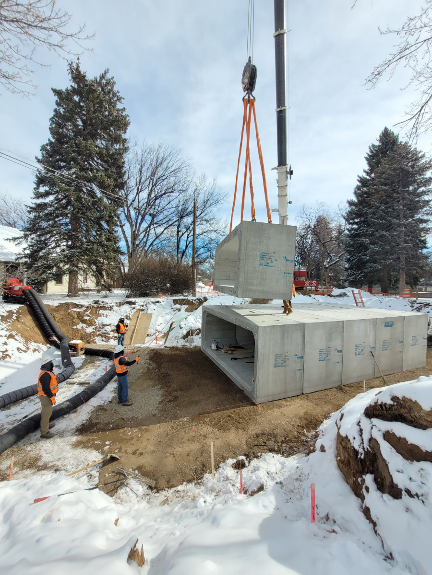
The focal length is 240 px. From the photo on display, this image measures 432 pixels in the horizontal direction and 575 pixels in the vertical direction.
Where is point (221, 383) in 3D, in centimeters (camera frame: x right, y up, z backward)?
(18, -318, -801)

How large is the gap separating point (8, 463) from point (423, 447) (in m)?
6.49

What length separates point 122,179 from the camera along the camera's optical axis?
18.5 metres

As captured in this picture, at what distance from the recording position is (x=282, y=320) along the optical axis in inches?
279

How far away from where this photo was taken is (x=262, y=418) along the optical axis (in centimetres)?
582

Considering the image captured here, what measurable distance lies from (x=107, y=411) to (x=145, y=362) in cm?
359

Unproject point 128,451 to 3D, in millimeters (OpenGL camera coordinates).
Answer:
(-1737, -3250, -4785)

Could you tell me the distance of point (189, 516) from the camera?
10.4ft

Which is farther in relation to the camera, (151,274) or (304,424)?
(151,274)

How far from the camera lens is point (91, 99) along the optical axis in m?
16.7

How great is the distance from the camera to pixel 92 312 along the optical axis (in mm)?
13203

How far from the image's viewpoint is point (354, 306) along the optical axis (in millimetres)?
10812

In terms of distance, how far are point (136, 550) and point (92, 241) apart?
16.3 m

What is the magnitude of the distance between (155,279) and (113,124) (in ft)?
38.9

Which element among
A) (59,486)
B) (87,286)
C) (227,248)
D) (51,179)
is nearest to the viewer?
(59,486)

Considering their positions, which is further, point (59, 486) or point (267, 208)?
point (267, 208)

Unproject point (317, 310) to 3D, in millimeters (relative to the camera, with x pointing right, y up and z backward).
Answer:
(4023, -927, -9609)

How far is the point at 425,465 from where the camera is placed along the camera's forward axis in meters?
2.29

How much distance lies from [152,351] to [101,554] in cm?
918

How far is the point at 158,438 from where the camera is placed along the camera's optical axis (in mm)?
5180

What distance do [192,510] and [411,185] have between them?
95.9 feet

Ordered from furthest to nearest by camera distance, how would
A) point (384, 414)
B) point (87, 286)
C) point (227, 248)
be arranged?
point (87, 286), point (227, 248), point (384, 414)

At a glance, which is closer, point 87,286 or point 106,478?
point 106,478
